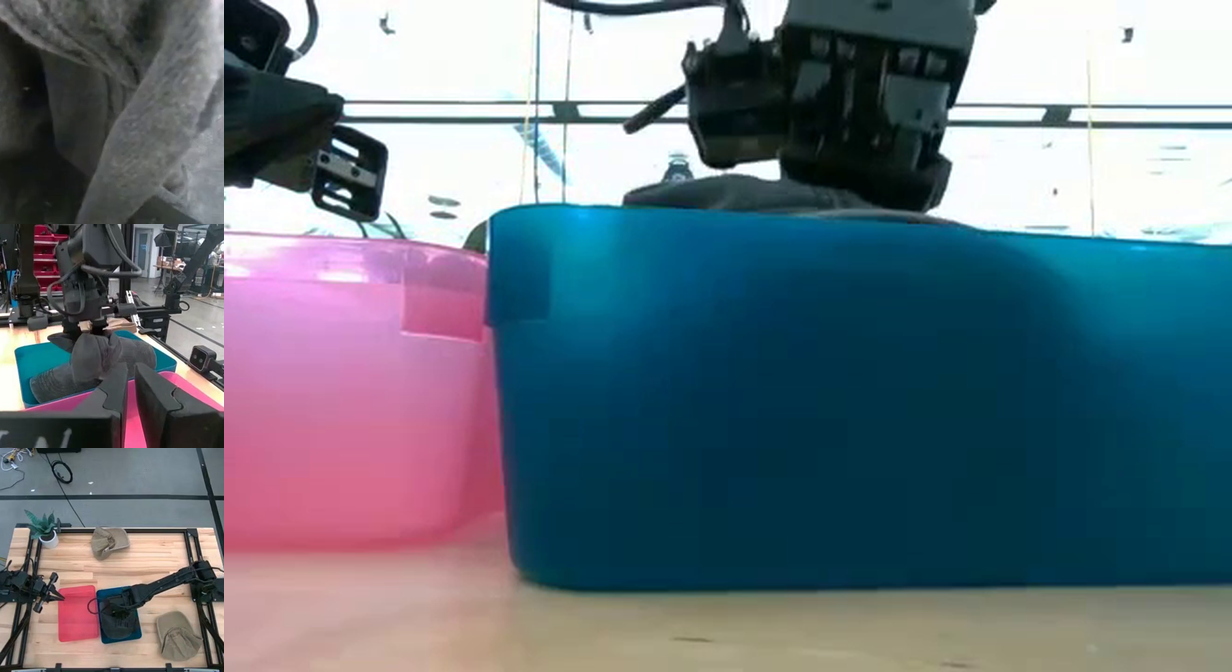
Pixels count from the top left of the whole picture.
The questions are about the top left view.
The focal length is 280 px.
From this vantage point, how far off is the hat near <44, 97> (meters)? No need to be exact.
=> 0.09m
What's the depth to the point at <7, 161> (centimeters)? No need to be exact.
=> 8cm
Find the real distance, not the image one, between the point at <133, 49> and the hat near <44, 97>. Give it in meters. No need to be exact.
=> 0.03m
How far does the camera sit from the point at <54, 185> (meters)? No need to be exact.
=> 0.08m
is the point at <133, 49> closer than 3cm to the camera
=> No
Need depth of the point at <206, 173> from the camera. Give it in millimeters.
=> 114mm
